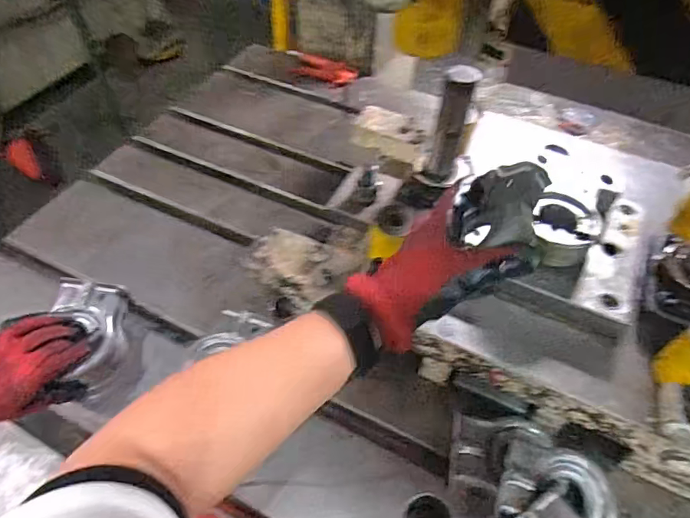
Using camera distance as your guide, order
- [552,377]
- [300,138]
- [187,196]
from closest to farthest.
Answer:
[552,377] < [187,196] < [300,138]

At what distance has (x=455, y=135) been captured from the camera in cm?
57.9

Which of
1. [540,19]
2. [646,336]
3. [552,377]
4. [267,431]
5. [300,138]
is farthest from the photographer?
[300,138]

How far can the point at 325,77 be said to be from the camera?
103.6 centimetres

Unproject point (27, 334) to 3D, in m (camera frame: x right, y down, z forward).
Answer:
(-0.349, 0.083, 0.533)

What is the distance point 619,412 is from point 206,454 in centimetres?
40.3

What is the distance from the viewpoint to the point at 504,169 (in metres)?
0.43

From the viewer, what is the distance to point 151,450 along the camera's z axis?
27.0cm

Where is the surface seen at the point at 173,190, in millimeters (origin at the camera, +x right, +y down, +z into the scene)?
(-281, -112, 793)

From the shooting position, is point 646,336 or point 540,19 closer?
point 540,19

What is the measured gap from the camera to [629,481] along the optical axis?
52.8 centimetres

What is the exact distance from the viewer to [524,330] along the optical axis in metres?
0.54

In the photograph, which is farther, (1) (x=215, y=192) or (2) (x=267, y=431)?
(1) (x=215, y=192)

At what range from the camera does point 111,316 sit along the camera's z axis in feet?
1.96

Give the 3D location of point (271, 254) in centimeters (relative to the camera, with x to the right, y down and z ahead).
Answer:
(-9.2, -0.5, 61.2)

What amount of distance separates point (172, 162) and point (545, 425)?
700 millimetres

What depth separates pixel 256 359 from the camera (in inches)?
11.94

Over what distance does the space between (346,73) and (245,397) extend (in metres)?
0.86

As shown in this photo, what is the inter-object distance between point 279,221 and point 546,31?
0.49 metres

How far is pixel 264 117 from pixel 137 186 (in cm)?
30.1

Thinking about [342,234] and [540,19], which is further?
[342,234]

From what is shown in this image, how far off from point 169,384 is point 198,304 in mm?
352

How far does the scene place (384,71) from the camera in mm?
1030
